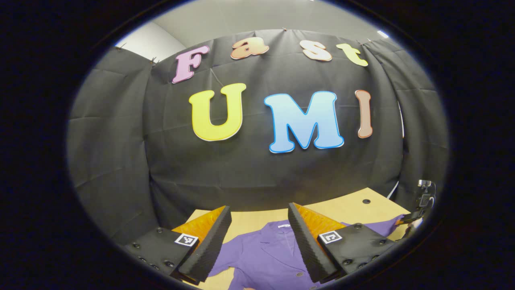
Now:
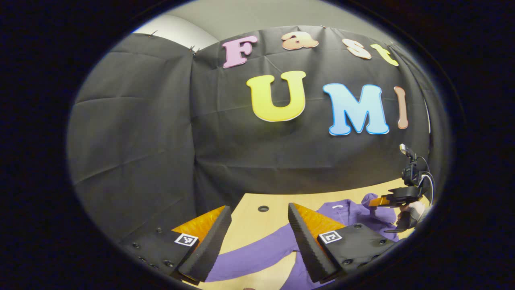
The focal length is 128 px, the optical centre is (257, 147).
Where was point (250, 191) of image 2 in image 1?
[200, 207]
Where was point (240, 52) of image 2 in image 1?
[189, 65]
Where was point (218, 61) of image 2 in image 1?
[169, 75]
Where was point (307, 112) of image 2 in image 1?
[249, 129]
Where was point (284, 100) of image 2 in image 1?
[221, 117]
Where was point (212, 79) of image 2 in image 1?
[162, 95]
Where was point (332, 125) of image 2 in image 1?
[272, 142]
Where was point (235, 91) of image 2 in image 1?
[180, 108]
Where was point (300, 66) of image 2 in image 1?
[243, 77]
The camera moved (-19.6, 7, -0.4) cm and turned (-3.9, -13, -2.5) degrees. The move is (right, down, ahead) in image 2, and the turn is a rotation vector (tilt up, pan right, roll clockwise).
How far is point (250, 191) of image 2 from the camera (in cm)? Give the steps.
Match in image 1: (200, 207)
Lens distortion: too large to triangulate
Depth ≈ 85.7 cm
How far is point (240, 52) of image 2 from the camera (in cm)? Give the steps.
Match in image 1: (189, 65)
Lens distortion: too large to triangulate
Depth ≈ 79.3 cm
